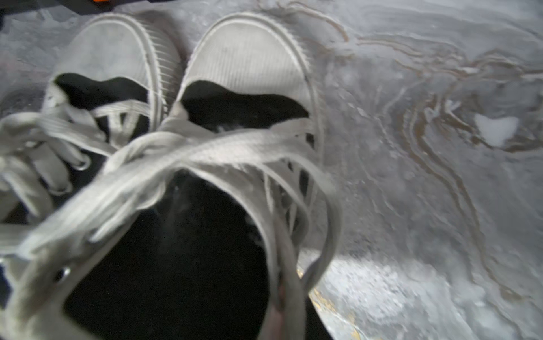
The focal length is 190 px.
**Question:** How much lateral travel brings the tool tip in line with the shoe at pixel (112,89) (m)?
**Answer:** left: 0.118

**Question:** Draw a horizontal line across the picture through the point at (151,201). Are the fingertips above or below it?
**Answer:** below

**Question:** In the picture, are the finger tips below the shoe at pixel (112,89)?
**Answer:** yes

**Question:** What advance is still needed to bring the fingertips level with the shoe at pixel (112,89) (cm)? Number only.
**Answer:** 9.3

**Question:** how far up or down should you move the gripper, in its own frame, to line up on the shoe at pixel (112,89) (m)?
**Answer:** up: 0.072

